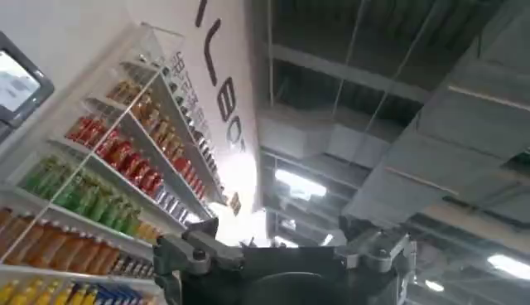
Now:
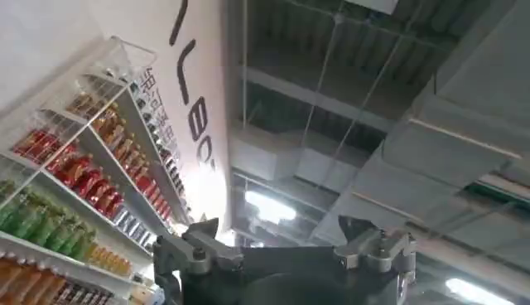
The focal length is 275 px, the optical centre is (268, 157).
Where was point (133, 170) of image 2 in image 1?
[170, 151]
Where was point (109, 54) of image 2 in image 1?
[141, 40]
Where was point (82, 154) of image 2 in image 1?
[124, 138]
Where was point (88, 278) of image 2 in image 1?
[137, 250]
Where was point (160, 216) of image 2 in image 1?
[196, 195]
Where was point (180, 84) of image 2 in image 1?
[207, 65]
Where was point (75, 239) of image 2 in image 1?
[124, 216]
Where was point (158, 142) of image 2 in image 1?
[191, 125]
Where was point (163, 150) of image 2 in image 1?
[196, 132]
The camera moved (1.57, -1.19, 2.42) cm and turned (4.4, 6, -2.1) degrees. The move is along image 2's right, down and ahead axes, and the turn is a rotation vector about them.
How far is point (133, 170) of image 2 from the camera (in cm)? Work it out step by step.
In image 1: (170, 151)
Lens distortion: small
With the camera's turn undone = (170, 151) rotated by (-4.4, -6, 2.1) degrees = (136, 168)
Shift in x = 136 - 133 = 3 px, too small to triangulate
Depth ~ 217.8 cm
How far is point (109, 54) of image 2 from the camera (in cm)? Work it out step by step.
In image 1: (141, 40)
Lens distortion: small
With the camera's turn undone = (141, 40) rotated by (-4.4, -6, 2.1) degrees = (113, 53)
Shift in x = 113 - 109 = 4 px, too small to triangulate
Depth ~ 171.4 cm
